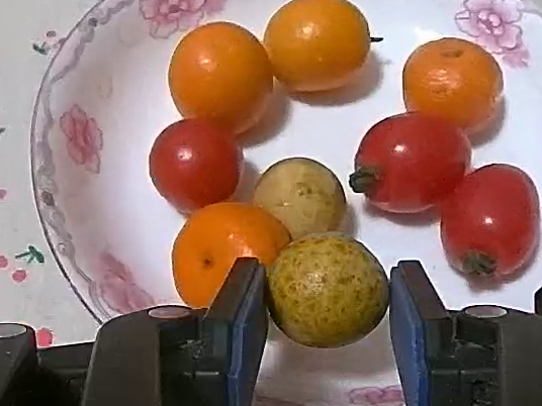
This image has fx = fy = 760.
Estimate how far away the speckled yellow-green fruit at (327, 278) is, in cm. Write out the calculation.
Real size ≈ 2.3 cm
Edge pixels: (322, 235), (335, 348)
Size in the image = √((335 − 322)² + (348 − 235)²) = 114 px
Distance from the camera = focal length × real size ÷ size in the image = 760 × 2.3 ÷ 114 = 15.3 cm
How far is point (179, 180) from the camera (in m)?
0.204
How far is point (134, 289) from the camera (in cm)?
18.7
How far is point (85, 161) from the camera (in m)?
0.209
